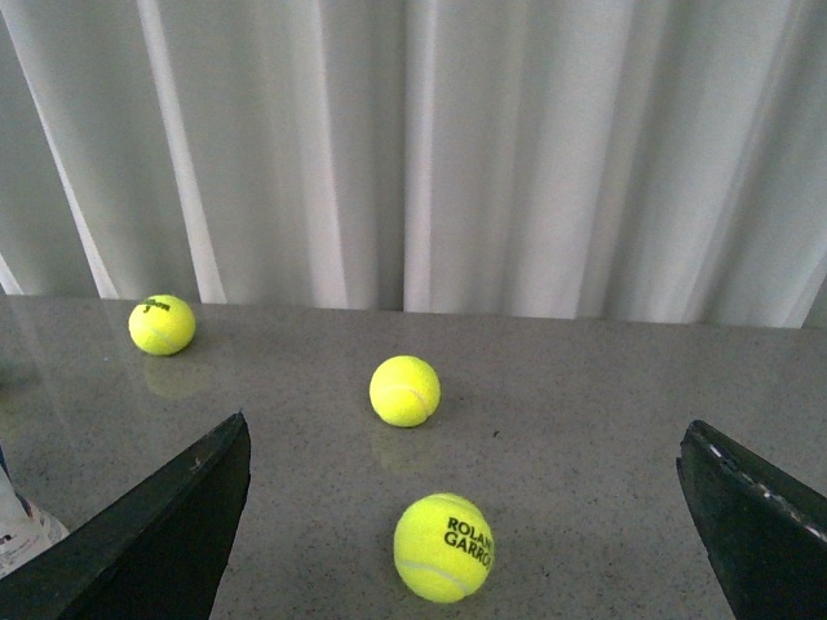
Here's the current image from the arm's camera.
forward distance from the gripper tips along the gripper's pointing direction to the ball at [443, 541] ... 134 millimeters.
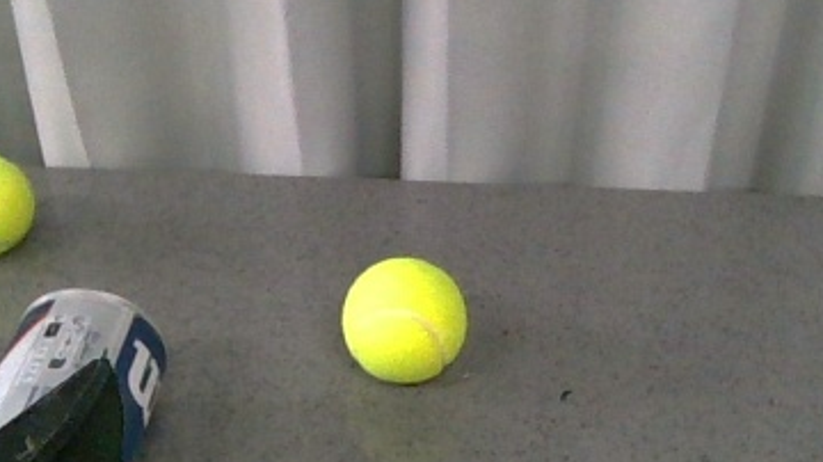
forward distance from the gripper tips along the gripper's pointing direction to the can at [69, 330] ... 259 millimeters.
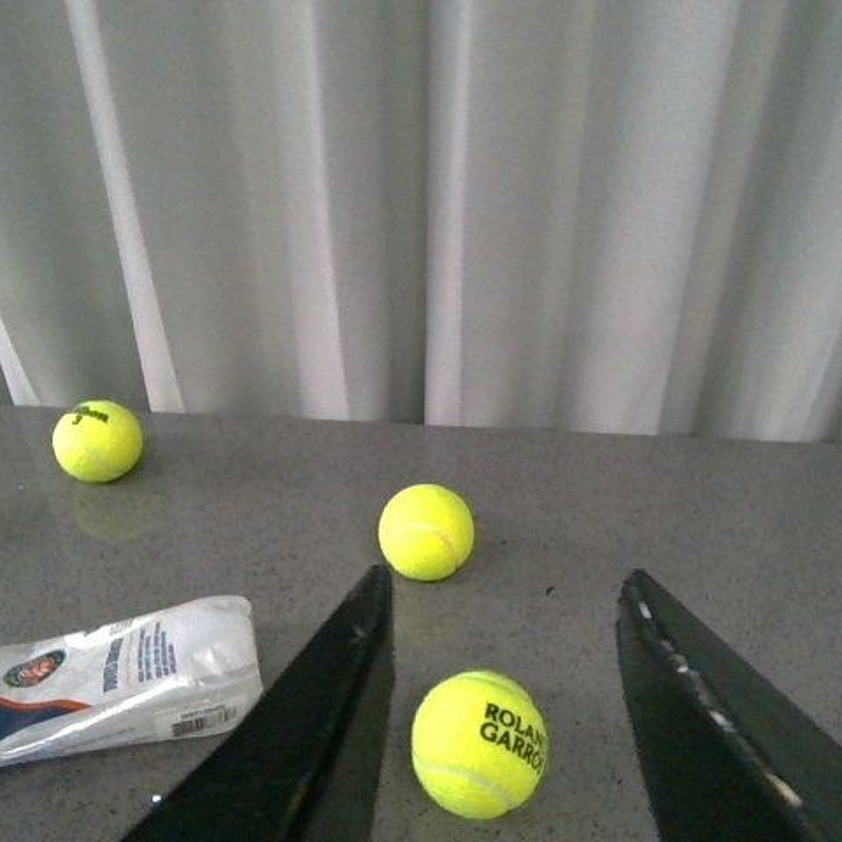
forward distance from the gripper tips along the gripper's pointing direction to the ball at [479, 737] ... 134 millimeters.
